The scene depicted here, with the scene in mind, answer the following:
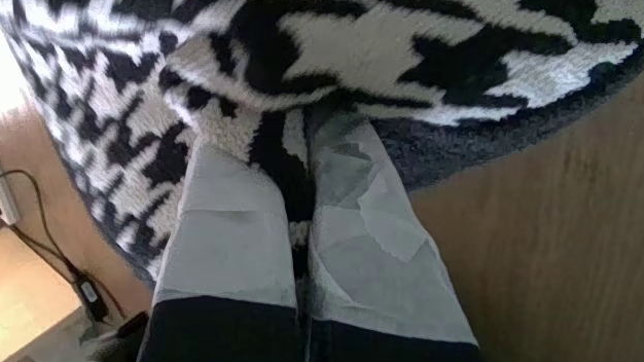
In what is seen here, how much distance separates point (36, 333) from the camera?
4.487 ft

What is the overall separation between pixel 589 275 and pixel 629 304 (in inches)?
1.13

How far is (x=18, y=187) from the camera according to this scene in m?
1.414

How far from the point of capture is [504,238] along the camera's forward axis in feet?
1.726

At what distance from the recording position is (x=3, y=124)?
4.174ft

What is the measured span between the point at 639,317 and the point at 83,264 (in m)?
1.095

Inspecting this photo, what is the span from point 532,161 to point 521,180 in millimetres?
20

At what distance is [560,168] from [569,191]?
1.8 centimetres

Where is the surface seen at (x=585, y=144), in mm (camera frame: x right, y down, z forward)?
(161, -24, 439)

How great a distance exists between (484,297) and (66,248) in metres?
1.040

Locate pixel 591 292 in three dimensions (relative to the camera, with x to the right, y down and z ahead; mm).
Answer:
(182, 75, 501)

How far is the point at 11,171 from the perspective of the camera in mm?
1320

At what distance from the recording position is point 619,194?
0.444m

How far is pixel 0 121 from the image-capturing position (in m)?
1.268

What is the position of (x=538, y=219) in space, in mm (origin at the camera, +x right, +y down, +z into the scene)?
(148, 25, 496)

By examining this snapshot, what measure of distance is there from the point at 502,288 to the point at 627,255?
11.3 centimetres

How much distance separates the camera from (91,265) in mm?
1304

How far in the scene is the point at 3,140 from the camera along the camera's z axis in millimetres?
1322
